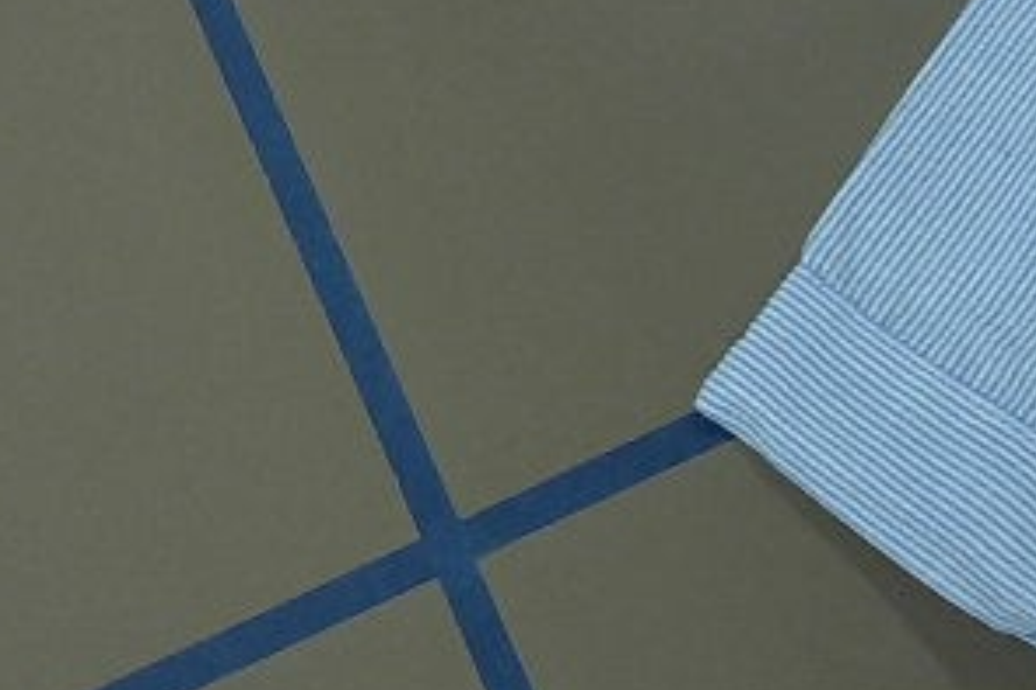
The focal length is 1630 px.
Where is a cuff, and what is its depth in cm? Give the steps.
Position in the image: (971, 502)
Edge pixels: (894, 556), (999, 411)
Size in pixels = √((999 - 894)² + (556 - 411)²) = 179 px
True size ≈ 4.2 cm
Distance from the camera = focal length · true size / size in pixels = 1630 · 4.2 / 179 = 38.2 cm
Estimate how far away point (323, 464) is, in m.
0.394
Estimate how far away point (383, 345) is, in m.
0.401
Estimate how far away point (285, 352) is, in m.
0.401
